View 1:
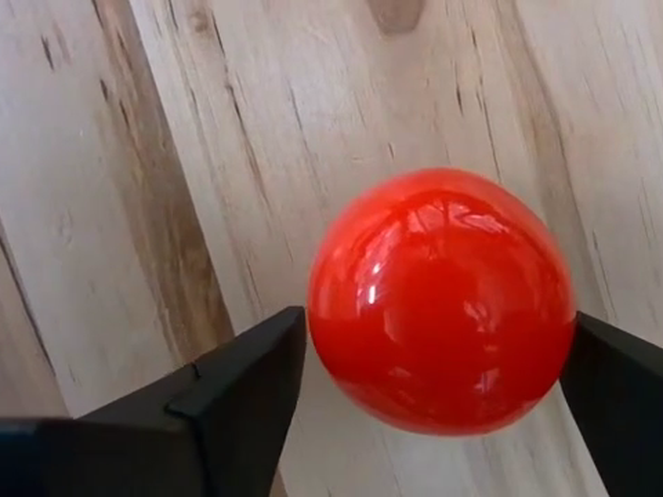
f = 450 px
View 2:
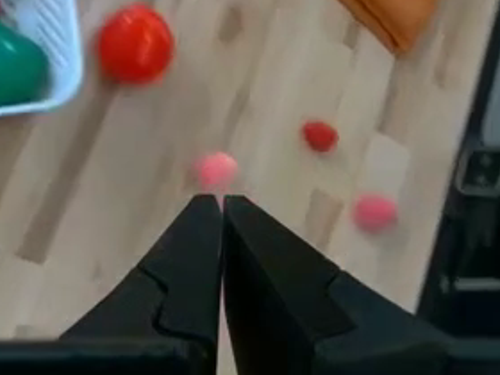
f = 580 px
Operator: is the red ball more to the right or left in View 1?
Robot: right
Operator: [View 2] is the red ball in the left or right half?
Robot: left
